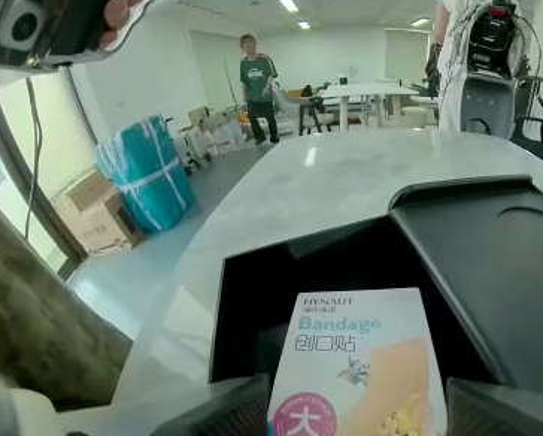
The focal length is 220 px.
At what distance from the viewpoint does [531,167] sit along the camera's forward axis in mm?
263

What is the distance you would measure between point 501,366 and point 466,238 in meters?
0.079

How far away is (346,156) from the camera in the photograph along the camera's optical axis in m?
0.437

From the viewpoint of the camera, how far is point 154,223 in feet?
6.923

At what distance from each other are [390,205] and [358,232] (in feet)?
0.099

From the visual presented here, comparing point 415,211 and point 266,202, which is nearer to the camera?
point 415,211

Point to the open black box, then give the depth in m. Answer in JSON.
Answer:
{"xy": [263, 285], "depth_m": 0.178}

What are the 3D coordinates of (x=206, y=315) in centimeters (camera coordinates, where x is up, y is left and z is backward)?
(-8.8, 6.5, -20.6)

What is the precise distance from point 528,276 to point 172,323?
0.939 feet

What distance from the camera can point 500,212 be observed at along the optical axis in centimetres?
10.4

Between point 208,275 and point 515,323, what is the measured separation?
267 mm

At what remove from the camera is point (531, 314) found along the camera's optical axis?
0.157 ft

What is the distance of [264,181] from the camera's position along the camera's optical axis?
42.1cm

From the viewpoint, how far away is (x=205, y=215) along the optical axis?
215.6 centimetres

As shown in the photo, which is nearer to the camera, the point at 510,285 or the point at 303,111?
the point at 510,285

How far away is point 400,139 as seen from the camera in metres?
0.471

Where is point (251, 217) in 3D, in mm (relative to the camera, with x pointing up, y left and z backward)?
(1, 28, -328)

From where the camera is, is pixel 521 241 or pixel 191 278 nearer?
pixel 521 241
